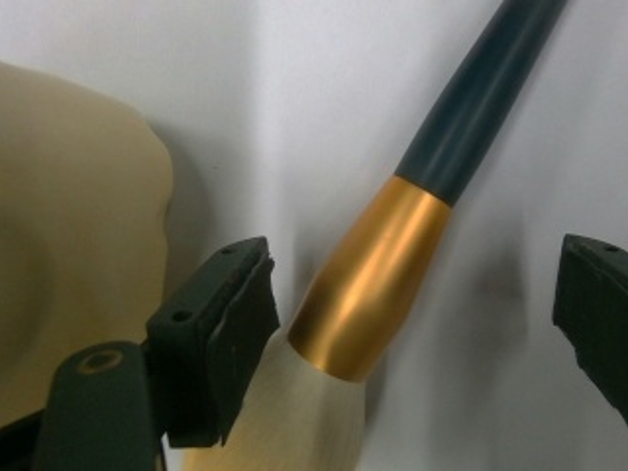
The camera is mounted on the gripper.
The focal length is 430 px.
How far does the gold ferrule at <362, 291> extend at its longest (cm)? Around 4.6 centimetres
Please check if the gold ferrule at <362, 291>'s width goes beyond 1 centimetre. Yes
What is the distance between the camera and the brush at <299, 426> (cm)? Around 8.6 centimetres
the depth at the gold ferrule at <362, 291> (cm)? Around 9.5 centimetres
